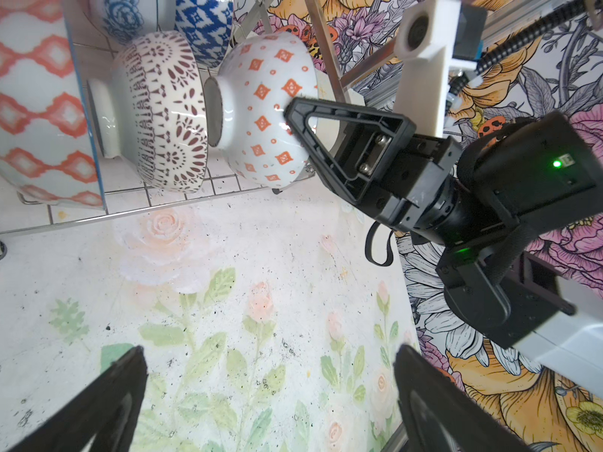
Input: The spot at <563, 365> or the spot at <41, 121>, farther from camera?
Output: The spot at <563, 365>.
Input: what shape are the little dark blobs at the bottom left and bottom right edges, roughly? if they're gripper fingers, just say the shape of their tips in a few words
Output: blunt, rounded tips
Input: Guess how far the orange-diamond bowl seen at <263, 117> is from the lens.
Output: 168 mm.
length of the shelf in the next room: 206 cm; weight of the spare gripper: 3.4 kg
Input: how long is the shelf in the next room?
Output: the shelf in the next room is 206 cm long.
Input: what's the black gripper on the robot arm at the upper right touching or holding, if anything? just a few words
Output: a white bowl with orange diamonds
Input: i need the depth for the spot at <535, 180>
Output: 197 mm.
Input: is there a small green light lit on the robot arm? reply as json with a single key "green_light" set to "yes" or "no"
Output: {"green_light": "yes"}
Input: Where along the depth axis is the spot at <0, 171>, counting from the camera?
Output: 109 mm.
